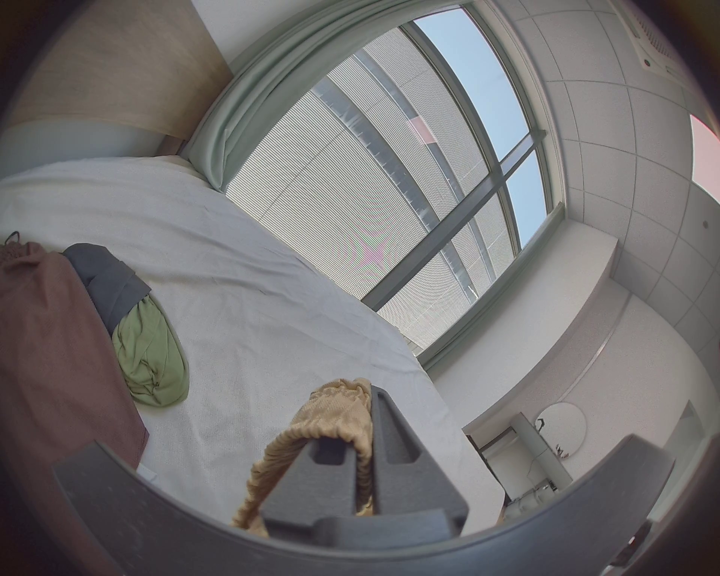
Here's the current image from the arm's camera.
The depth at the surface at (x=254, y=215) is one hundred centimetres.
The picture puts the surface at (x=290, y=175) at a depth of ninety-seven centimetres.
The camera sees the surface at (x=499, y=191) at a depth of one hundred forty-six centimetres.
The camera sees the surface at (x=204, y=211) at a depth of fifty-four centimetres.
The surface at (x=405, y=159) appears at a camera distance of one hundred fourteen centimetres.
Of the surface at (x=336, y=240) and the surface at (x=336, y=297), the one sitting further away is the surface at (x=336, y=240).
